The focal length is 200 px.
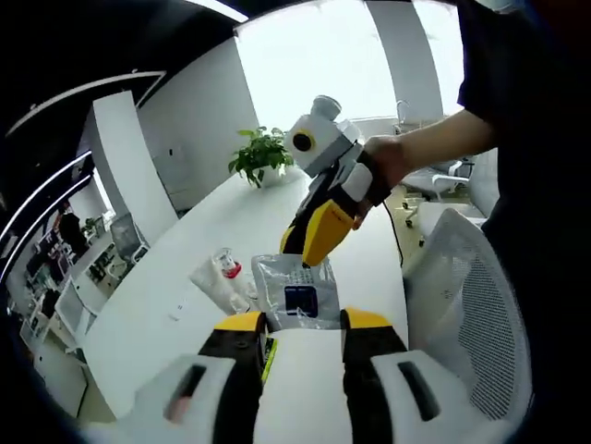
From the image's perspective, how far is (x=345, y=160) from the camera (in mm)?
187

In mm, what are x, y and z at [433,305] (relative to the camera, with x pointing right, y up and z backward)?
(254, -157, -277)

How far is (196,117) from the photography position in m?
2.375

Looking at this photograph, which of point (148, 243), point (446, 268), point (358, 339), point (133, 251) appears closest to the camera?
point (358, 339)

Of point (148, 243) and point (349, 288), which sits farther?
point (148, 243)

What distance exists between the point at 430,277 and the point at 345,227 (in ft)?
0.943

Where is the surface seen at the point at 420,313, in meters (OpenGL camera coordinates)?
(0.240, -0.179, -0.298)

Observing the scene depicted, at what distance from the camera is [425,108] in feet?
5.565

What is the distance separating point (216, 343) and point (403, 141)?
0.945ft

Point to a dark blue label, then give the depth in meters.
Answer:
(297, 294), 0.120 meters

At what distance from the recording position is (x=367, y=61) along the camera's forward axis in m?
1.615

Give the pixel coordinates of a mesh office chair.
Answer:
[470,314]

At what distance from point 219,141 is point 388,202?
2453 mm

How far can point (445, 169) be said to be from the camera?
135.7 cm

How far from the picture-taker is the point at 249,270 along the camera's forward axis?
1.808 feet

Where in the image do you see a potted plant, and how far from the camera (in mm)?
(261, 153), 981 mm

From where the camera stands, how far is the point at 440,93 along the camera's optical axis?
4.968 ft

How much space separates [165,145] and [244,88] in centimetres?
183.2

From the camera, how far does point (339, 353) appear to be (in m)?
0.292

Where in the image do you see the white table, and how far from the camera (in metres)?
(185, 305), 0.477 metres

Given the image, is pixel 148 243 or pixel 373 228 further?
pixel 148 243
